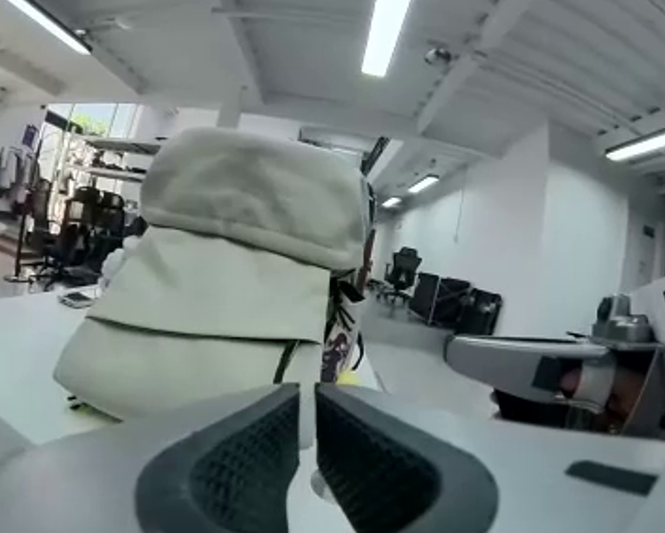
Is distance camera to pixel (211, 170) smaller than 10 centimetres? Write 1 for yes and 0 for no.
0
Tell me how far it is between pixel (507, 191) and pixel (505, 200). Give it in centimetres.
12.5 centimetres.
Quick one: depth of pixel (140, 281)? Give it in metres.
0.267 metres.
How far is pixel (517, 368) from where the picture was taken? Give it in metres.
0.150 metres.
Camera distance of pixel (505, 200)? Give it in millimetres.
3389 millimetres.
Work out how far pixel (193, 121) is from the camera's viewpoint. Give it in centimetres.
355.7 centimetres.
